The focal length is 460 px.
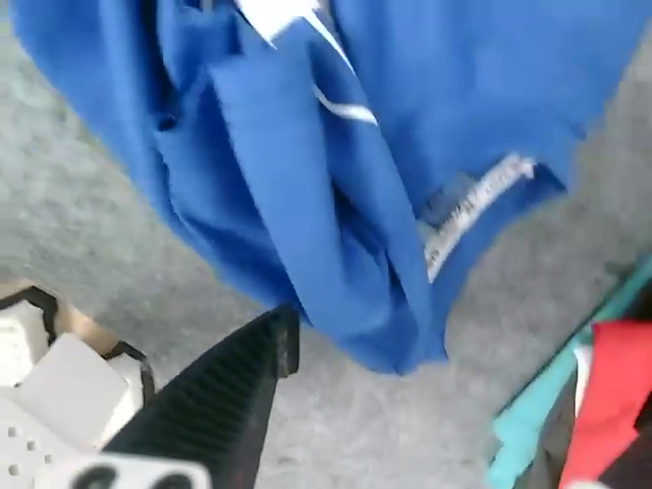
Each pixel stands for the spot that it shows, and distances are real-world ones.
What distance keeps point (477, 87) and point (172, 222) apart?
5.70 inches

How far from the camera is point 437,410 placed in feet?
0.870

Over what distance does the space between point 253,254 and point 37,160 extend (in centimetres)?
10.5

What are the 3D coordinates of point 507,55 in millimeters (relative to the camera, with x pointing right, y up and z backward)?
(69, 76, -185)

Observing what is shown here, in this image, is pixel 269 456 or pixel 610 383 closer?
pixel 610 383

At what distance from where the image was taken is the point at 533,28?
0.183 m

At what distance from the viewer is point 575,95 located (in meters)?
0.189

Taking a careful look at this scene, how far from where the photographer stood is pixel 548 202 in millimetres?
212

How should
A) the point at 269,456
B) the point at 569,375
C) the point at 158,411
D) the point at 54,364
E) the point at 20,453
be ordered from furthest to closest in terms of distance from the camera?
the point at 269,456
the point at 569,375
the point at 54,364
the point at 20,453
the point at 158,411

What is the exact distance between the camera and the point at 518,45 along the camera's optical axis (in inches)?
7.23

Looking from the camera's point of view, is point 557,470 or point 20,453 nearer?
point 20,453

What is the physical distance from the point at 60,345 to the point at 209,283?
71 mm

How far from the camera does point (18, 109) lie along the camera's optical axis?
197 millimetres

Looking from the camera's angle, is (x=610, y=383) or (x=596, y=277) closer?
(x=610, y=383)

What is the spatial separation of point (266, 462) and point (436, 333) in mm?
144

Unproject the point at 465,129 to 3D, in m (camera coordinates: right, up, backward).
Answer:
(0.055, 0.049, -0.195)

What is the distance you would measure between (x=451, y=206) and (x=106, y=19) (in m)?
0.159

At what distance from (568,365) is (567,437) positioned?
35 mm

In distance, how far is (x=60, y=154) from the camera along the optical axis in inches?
8.08

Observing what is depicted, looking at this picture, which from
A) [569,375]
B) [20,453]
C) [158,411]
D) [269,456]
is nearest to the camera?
[158,411]

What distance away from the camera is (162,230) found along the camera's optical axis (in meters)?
0.220

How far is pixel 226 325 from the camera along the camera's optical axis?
0.793ft

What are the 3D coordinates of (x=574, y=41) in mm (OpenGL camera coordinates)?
(93, 80, -180)
